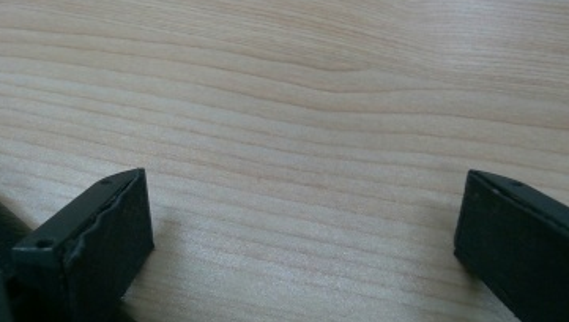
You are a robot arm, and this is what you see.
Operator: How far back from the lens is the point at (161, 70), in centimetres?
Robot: approx. 12.6 centimetres
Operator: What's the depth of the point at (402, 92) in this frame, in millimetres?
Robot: approx. 124 millimetres
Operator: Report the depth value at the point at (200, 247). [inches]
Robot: approx. 3.8 inches
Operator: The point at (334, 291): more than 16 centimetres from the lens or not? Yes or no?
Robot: no
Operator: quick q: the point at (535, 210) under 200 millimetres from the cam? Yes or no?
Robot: yes
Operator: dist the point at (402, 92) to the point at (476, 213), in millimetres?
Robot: approx. 57 millimetres
